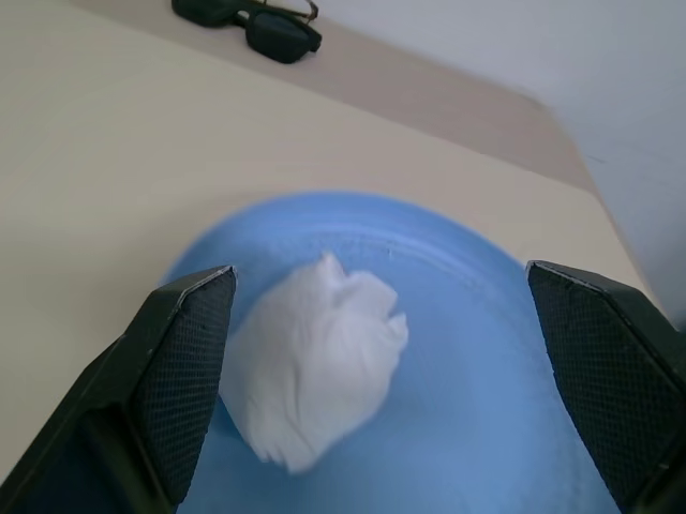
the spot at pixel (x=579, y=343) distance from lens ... 79 mm
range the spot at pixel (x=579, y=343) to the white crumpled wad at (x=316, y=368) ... 101 mm
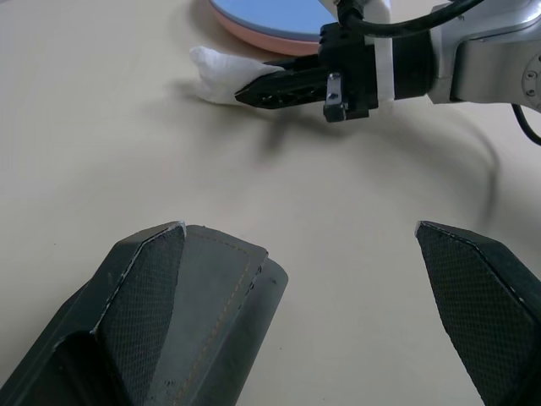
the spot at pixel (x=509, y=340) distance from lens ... 62 mm
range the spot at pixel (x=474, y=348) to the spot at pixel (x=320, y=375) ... 104 mm
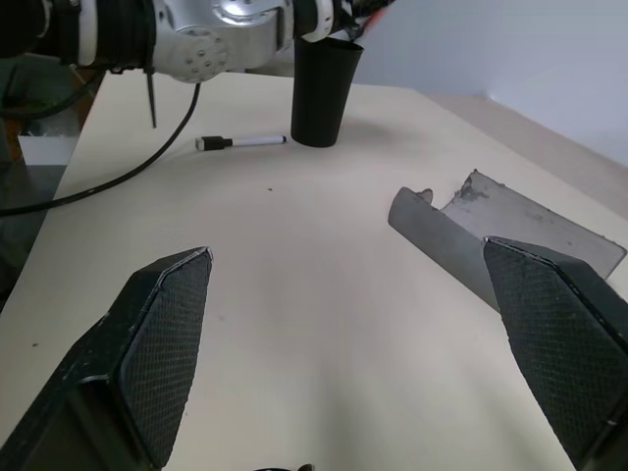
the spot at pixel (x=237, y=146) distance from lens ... 444 mm
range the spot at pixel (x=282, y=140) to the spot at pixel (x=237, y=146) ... 56 mm
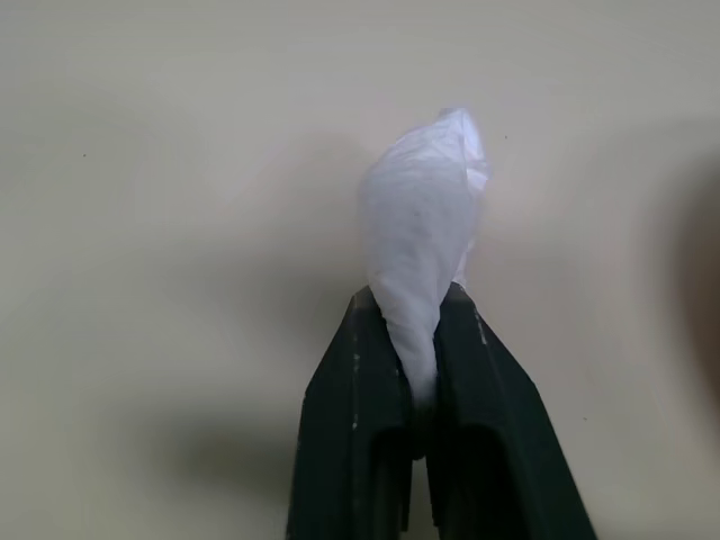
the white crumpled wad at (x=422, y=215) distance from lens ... 75 mm
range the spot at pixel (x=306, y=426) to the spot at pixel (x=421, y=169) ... 50 mm
